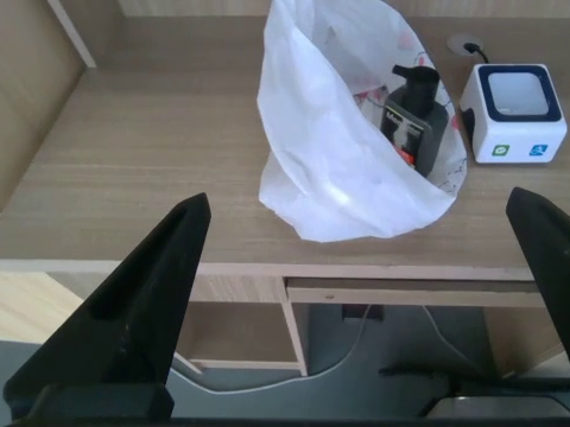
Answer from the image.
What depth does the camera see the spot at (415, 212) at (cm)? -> Roughly 36.2 cm from the viewpoint.
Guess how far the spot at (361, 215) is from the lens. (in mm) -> Depth: 375 mm.
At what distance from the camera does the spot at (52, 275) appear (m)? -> Maybe 0.496 m.
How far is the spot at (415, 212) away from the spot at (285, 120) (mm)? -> Estimated: 157 mm.
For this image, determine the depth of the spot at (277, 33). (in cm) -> Roughly 42.4 cm from the viewpoint.
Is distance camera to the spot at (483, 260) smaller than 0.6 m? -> yes
